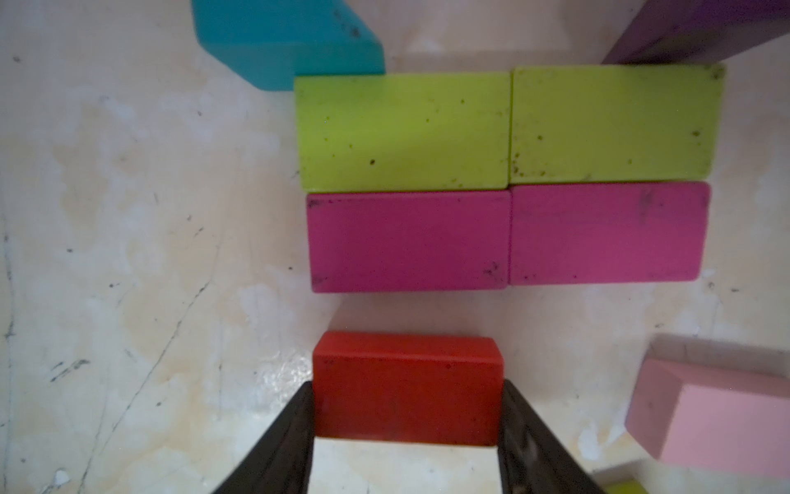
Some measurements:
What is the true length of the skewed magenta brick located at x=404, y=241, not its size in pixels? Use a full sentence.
The span of the skewed magenta brick located at x=404, y=241 along its longest direction is 6.0 cm.
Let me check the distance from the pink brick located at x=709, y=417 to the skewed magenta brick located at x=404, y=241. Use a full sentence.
The distance separating the pink brick located at x=709, y=417 and the skewed magenta brick located at x=404, y=241 is roughly 12.0 cm.
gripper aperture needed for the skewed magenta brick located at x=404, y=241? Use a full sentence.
The skewed magenta brick located at x=404, y=241 is approximately 2.7 cm in width.
